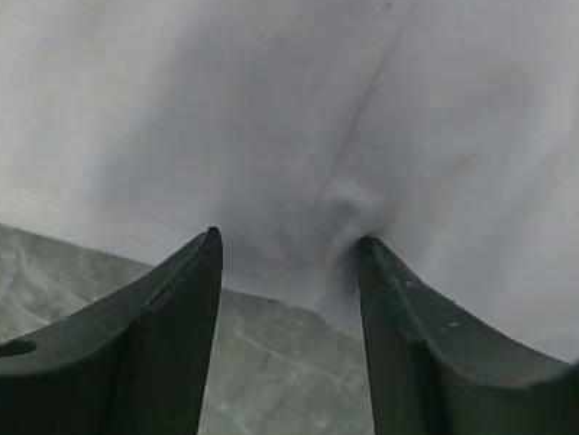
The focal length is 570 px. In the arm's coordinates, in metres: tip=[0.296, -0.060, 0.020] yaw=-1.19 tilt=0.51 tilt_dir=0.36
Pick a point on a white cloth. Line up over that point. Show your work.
White cloth: pixel (482, 47)
Going straight down, the gripper lands at: (291, 226)
Offset right in the picture ~ 0.048 m
Offset up in the picture ~ 0.051 m
Picture right, in the arm's axes = (cos(yaw), sin(yaw)) = (cos(-1.19), sin(-1.19)) = (0.372, -0.928)
Picture up, in the arm's axes = (-sin(yaw), cos(yaw)) = (0.928, 0.372)
Move = offset right * picture right + offset up * picture up = 0.048 * (0.372, -0.928) + 0.051 * (0.928, 0.372) = (0.065, -0.026) m
New position = tip + move = (0.296, -0.060) + (0.065, -0.026) = (0.361, -0.086) m
Length of the move = sqrt(0.065**2 + (-0.026)**2) = 0.070 m
Lined up before the move (within 0.02 m)? 0.070 >= 0.02, so no
